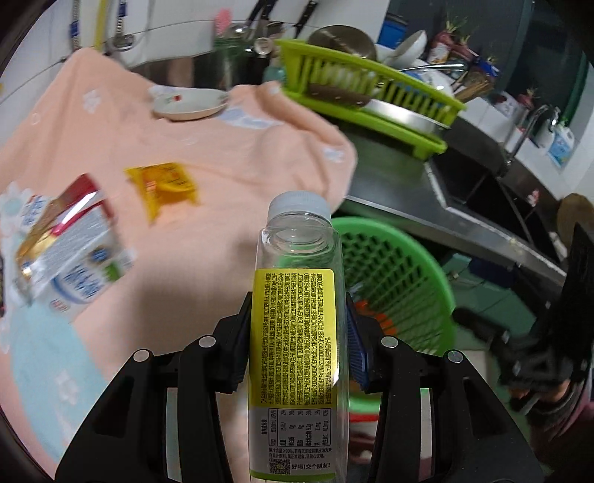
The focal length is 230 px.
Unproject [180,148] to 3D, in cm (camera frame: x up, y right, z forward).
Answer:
(14.6, -18.8, 30.8)

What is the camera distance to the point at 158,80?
1.465 feet

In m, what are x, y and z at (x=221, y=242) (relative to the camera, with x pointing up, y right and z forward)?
(-0.002, -0.080, 0.227)

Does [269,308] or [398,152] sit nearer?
[269,308]

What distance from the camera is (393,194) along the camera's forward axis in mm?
354

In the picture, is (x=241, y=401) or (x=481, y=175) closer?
(x=241, y=401)

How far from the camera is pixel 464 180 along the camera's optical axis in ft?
2.287

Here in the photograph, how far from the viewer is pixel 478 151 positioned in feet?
2.010

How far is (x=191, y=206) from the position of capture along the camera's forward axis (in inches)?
9.73

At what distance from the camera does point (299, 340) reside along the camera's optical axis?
3.34 inches

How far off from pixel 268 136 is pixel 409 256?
0.301 m

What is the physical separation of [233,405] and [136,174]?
0.851ft

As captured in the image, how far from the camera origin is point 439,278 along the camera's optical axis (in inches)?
11.78

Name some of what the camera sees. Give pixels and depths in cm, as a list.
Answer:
- pink towel [208,156]: 30.5 cm

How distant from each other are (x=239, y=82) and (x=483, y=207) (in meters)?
0.930

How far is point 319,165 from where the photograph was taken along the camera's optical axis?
0.337 meters

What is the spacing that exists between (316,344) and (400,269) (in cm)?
31.8
